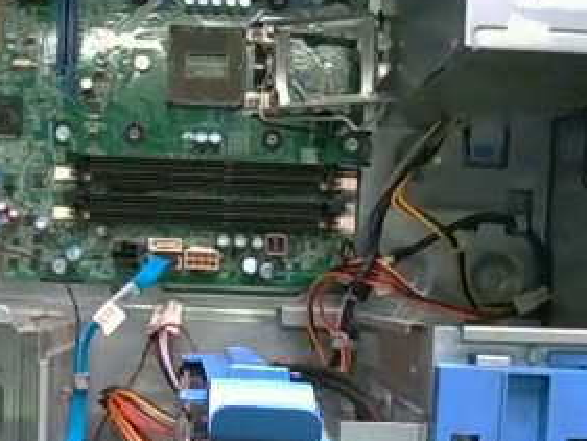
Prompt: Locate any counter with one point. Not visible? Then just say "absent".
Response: absent

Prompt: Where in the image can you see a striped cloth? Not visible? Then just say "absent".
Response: absent

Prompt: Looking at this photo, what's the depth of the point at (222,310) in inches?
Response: 18.0

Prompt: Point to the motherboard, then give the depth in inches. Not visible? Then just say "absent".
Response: (147,49), 17.8 inches

